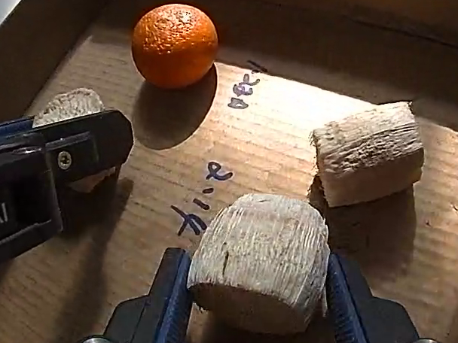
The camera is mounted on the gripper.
The real-world width of the orange is close to 1.3 inches.
The distance from the camera to the orange is 6.4 inches.
